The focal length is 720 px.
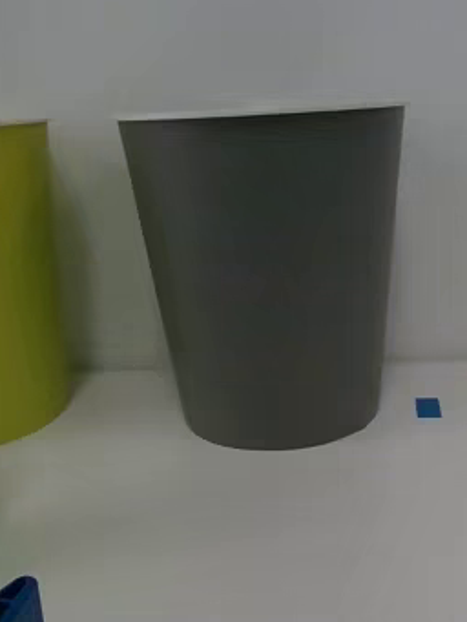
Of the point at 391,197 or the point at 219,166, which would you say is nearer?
the point at 219,166

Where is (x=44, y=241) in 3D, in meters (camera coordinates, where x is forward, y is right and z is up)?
(0.568, -0.142, 0.051)

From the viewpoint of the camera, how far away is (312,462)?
48.9cm

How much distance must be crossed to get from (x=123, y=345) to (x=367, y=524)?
35.6cm

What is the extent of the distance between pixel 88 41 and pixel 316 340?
0.323m

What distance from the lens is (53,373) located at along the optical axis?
23.55 inches

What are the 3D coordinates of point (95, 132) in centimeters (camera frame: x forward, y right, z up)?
(64.1, -11.6, 15.1)

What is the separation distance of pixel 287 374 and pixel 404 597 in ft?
0.612

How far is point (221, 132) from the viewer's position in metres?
0.431

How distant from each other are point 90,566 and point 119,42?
42.2cm

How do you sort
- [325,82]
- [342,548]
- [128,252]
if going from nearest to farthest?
[342,548] → [325,82] → [128,252]

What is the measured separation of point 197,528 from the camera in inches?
16.62

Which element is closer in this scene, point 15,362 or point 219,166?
point 219,166

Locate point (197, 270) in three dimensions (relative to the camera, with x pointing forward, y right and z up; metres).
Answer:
(0.481, -0.023, 0.025)

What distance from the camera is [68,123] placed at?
64.2cm

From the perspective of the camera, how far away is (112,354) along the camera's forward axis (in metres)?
0.704

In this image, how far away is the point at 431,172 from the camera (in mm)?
616

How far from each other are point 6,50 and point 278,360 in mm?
356

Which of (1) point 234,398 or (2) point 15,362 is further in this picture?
(2) point 15,362

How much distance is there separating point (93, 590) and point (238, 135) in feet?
0.875

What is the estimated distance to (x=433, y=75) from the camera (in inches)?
23.32

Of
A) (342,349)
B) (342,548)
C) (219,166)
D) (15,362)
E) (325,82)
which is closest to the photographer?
(342,548)

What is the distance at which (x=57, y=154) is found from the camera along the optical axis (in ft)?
2.134
